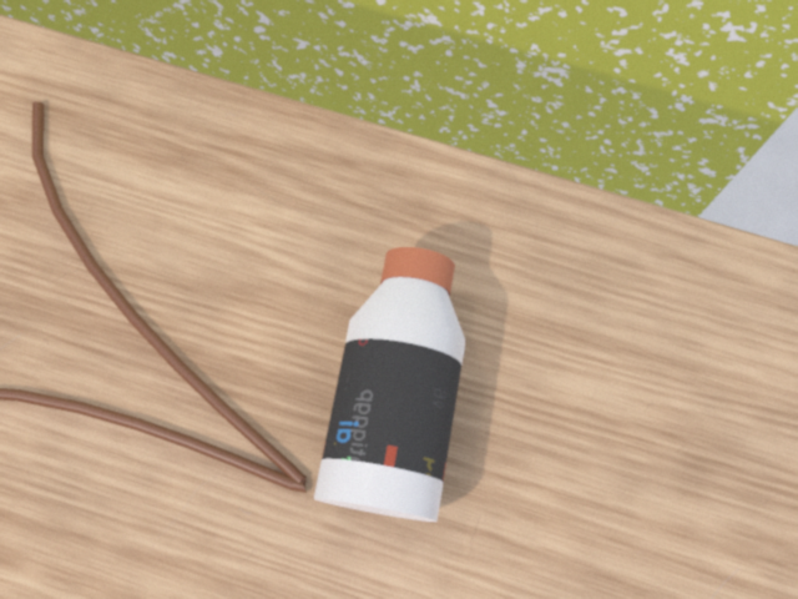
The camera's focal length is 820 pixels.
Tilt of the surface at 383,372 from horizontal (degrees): 13
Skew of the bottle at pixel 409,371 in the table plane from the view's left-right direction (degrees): 80
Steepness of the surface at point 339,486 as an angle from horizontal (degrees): 35
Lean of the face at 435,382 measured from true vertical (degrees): 52
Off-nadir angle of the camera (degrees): 17
